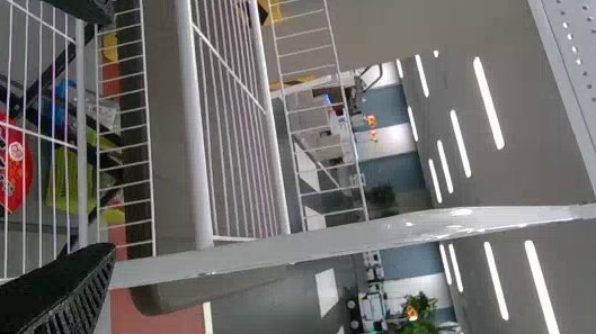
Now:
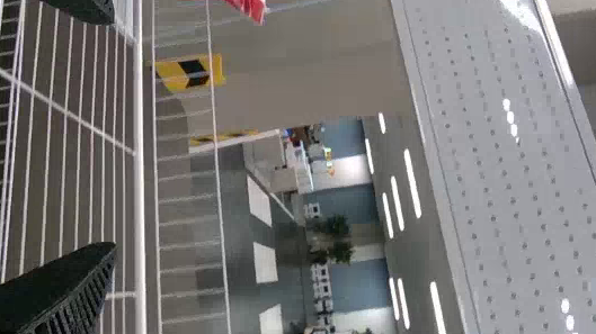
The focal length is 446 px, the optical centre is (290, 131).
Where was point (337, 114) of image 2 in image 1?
[389, 53]
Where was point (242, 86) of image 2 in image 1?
[299, 23]
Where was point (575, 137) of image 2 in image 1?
out of view
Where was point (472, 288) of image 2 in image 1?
[576, 75]
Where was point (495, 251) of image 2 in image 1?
out of view
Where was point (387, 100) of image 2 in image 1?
[440, 34]
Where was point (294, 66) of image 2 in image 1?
out of view
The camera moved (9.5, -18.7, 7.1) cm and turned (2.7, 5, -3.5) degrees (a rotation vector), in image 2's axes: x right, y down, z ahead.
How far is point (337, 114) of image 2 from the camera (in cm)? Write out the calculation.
Match in image 1: (389, 53)
Lens distortion: small
Corrected for the turn = (389, 53) rotated by (-2.7, -5, 3.5) degrees = (352, 80)
Disparity in y = 80 − 114 = -34 px
Pixels from centre = 80 − 131 = -51 px
Depth = (focal length × move down − pixels from centre × move ahead) / disparity = (446 × (-18.7) − (-51) × 7.1) / (-34) = (-8340.2 − (-362.1)) / (-34) = -7978.1 / (-34) = 234.7 cm
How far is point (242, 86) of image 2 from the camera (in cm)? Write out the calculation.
Match in image 1: (299, 23)
Lens distortion: small
Corrected for the turn = (299, 23) rotated by (-2.7, -5, 3.5) degrees = (266, 44)
Disparity in y = 44 − 86 = -42 px
Pixels from centre = 44 − 131 = -87 px
Depth = (focal length × move down − pixels from centre × move ahead) / disparity = (446 × (-18.7) − (-87) × 7.1) / (-42) = (-8340.2 − (-617.7)) / (-42) = -7722.5 / (-42) = 183.9 cm
